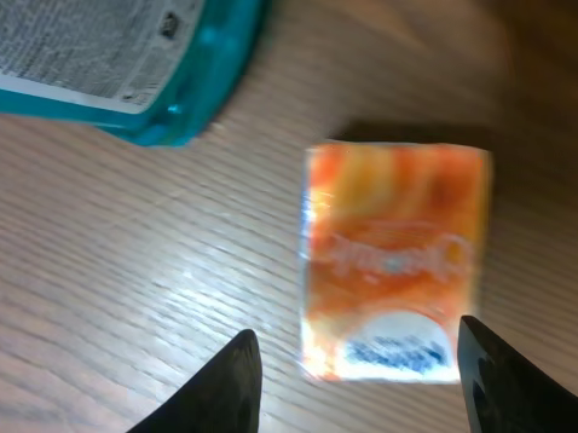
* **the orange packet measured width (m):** 0.050
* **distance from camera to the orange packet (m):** 0.111
